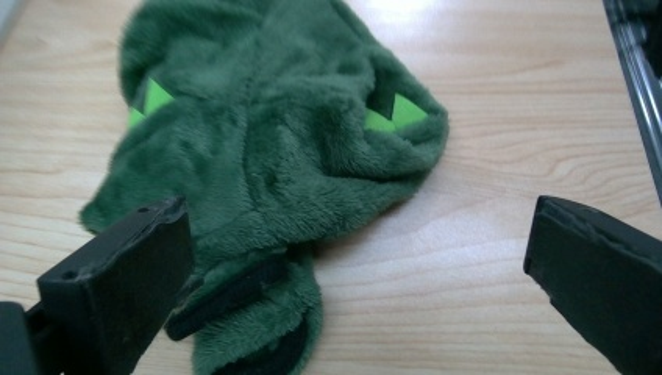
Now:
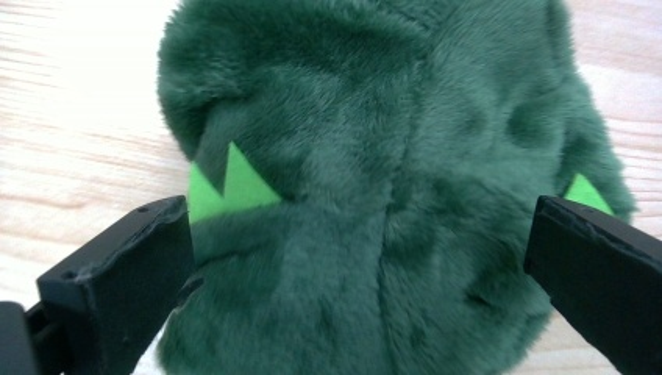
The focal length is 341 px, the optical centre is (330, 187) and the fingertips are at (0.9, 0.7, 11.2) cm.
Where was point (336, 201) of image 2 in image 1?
[209, 95]
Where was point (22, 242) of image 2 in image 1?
[13, 201]
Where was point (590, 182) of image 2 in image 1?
[405, 96]
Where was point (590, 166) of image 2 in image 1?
[400, 86]
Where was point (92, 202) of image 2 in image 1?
[69, 167]
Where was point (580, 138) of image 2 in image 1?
[386, 70]
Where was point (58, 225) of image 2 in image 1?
[41, 186]
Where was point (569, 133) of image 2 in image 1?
[376, 67]
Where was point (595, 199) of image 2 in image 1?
[412, 106]
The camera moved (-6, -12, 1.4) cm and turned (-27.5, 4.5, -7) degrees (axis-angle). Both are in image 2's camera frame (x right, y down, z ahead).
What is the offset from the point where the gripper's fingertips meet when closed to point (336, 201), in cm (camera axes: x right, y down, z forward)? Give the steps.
Same point in image 1: (209, 95)
Lens distortion: small
Without the rotation = (209, 95) rotated by (27.5, -4.5, 7) degrees = (160, -160)
Disparity in y = -160 - 201 = -361 px
Pixels from centre = -160 - 187 = -347 px
Depth = (focal length × move down - pixels from centre × move ahead) / disparity = (341 × (-12) - (-347) × 1.4) / (-361) = (-4092 - (-485.8)) / (-361) = -3606.2 / (-361) = 10.0 cm
Right of the camera = (x - centre x) × depth / focal length = (336 - 330) × 10.0 / 341 = 0.2 cm
Down from the camera = (y - centre y) × depth / focal length = (201 - 187) × 10.0 / 341 = 0.4 cm
From the fingertips = (right, down, depth) - fingertips = (0.2, 0.4, 10.0) - (0.9, 0.7, 11.2) = (-0.7, -0.3, -1.2) cm
Between the fingers? yes
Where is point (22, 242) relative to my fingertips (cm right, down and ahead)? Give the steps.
Same point in image 1: (13, 201)
Lens distortion: small
Without the rotation = (13, 201) rotated by (27.5, -4.5, 7) degrees = (-81, -33)
Disparity in y = -33 - 242 = -275 px
Pixels from centre = -33 - 187 = -220 px
Depth = (focal length × move down - pixels from centre × move ahead) / disparity = (341 × (-12) - (-220) × 1.4) / (-275) = (-4092 - (-308)) / (-275) = -3784 / (-275) = 13.8 cm
Right of the camera ≈ -12.6 cm
Down from the camera ≈ 2.3 cm
From the fingertips = (right, down, depth) - fingertips = (-12.6, 2.3, 13.8) - (0.9, 0.7, 11.2) = (-13.5, 1.6, 2.6) cm
Between the fingers? no
